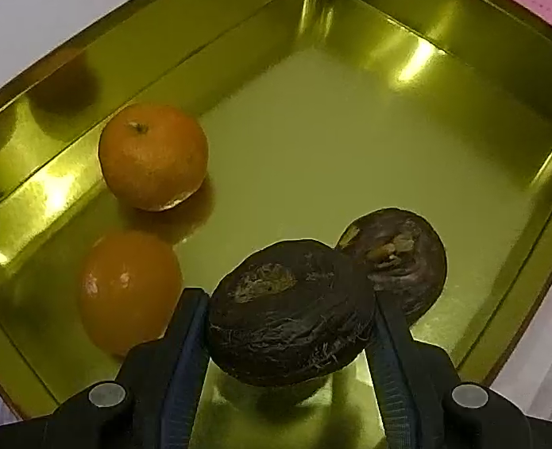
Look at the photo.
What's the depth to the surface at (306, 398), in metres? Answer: Somewhere near 0.157 m.
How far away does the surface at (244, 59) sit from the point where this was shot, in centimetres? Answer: Looks like 22.4 cm.
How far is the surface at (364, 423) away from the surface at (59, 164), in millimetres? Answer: Looks like 156 mm.
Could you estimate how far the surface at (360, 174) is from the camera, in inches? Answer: Maybe 7.8 in.
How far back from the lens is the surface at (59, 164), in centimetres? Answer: Close to 19.2 cm.
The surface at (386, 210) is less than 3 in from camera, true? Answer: No
